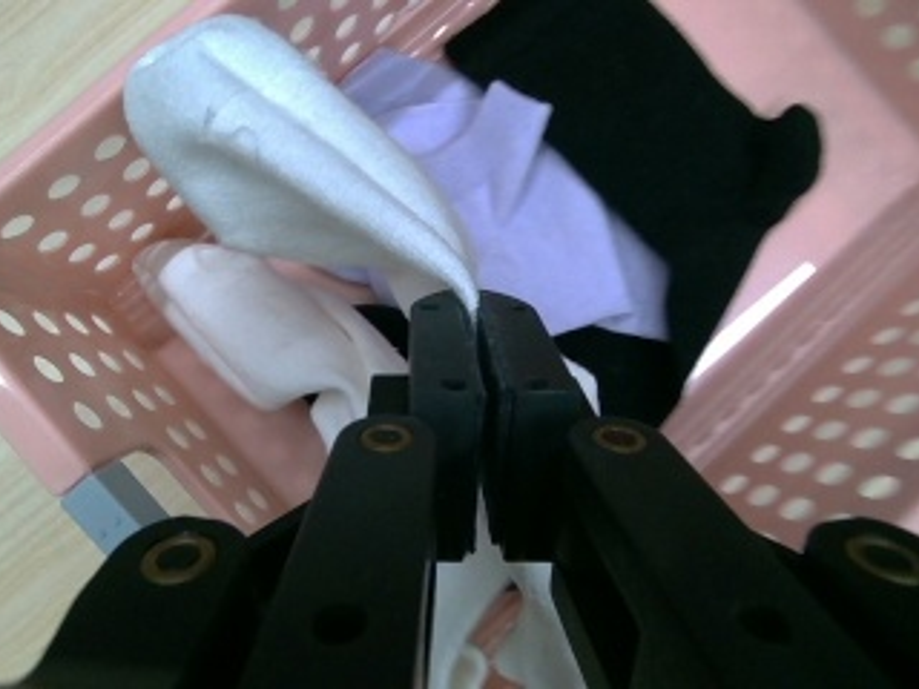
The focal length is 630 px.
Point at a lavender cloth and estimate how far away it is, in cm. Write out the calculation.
Location: (535, 216)
Opposite edges: (419, 63), (612, 328)
Apparent size = √((612 − 419)² + (328 − 63)²) = 328 px
Real size ≈ 11.7 cm
Distance = focal length × real size / apparent size = 630 × 11.7 / 328 = 22.5 cm
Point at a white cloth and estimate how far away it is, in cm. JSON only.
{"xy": [277, 144], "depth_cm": 11.6}
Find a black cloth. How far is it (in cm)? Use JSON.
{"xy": [650, 116], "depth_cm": 21.9}
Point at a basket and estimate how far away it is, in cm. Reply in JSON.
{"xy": [4, 317], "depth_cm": 15.2}
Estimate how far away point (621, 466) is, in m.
0.071
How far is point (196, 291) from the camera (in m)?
0.185
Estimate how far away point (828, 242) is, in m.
0.236
